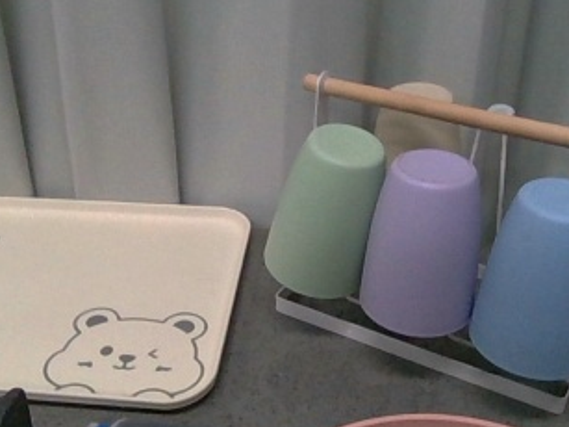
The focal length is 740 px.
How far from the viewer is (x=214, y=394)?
51.3 cm

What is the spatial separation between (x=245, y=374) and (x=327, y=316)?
8.0 centimetres

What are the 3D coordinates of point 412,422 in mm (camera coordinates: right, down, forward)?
(61, 101, 354)

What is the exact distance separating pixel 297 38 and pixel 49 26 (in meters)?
0.22

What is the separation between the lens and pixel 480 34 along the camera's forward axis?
609mm

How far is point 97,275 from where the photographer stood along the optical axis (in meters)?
0.63

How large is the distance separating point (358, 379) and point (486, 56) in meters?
0.29

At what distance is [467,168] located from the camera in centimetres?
46.1

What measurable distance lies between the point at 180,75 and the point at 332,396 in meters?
0.32

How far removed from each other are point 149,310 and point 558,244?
12.72 inches

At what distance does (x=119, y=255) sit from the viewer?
665 millimetres

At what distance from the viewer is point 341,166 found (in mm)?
478

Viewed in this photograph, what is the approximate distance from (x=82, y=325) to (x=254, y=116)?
0.783ft

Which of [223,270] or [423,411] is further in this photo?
[223,270]

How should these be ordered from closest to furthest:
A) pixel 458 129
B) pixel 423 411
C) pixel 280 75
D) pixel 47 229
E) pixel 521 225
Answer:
pixel 521 225 → pixel 423 411 → pixel 458 129 → pixel 280 75 → pixel 47 229

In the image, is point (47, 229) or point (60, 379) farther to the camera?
point (47, 229)

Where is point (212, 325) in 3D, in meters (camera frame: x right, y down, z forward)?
(-0.057, 0.089, 0.577)

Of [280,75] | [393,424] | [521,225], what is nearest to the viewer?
[393,424]

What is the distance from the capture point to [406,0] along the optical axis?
24.98 inches

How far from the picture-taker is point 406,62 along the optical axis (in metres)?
0.66

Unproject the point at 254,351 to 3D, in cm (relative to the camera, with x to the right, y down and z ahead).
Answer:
(-2.3, 10.5, 55.4)

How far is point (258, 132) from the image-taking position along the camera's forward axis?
67.5 cm
